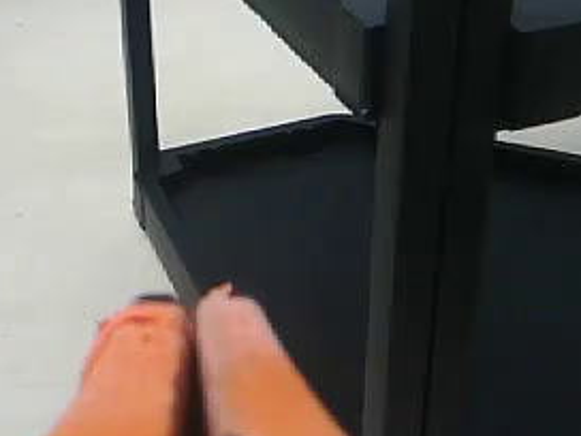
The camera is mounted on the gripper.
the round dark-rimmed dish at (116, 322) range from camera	Can't see any round dark-rimmed dish.
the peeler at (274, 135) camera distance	Not in this picture.
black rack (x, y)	(464, 114)
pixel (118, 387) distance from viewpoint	3.7 in.
